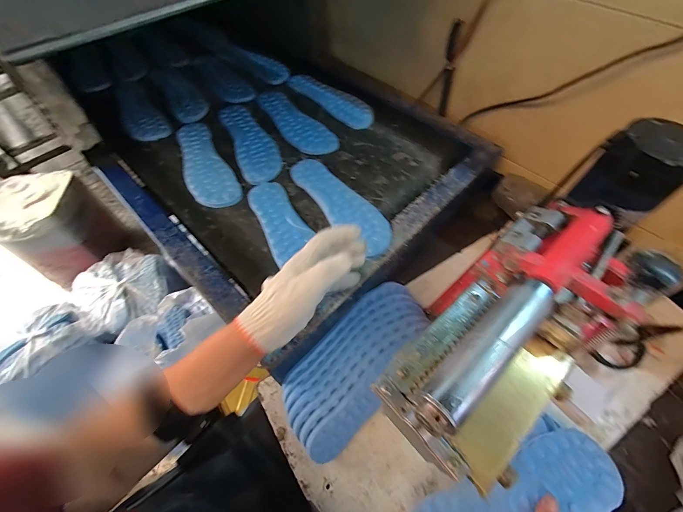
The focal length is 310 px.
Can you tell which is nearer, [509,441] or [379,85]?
[509,441]

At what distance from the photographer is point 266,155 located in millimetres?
606

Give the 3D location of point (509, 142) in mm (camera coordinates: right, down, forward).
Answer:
(324, -218, 595)

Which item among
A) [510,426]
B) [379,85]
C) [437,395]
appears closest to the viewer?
[437,395]

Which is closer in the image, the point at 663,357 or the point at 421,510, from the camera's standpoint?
the point at 421,510

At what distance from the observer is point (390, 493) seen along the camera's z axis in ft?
1.349

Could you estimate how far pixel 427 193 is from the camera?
0.545 meters

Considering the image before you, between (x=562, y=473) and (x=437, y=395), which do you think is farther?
(x=562, y=473)

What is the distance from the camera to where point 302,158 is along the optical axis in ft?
1.991

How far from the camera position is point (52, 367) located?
0.894 m

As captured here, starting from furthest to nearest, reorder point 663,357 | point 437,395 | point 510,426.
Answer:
point 663,357, point 510,426, point 437,395

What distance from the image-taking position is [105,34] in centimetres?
26.6

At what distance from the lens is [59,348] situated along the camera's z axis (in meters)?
0.900

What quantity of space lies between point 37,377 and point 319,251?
3.499 ft

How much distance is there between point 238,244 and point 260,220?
56mm

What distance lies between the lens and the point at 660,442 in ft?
1.474

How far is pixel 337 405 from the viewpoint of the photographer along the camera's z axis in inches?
16.61

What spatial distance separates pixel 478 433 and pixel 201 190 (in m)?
0.538

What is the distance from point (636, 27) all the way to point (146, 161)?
2.753 ft

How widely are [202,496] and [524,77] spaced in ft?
2.640

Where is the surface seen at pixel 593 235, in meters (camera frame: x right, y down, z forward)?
(0.265, -0.021, 0.325)

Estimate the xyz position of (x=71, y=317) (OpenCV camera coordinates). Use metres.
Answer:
(-0.822, 0.186, 0.942)

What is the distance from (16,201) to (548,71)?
1.504m
